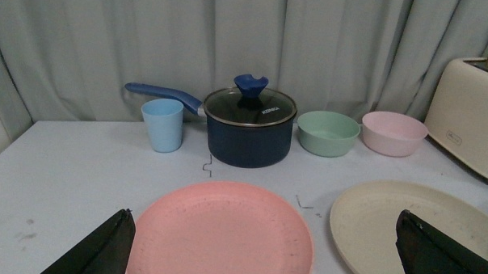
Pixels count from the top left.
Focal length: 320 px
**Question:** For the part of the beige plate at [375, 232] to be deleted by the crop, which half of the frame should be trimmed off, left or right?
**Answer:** Right.

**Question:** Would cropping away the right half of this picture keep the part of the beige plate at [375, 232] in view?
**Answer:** No.

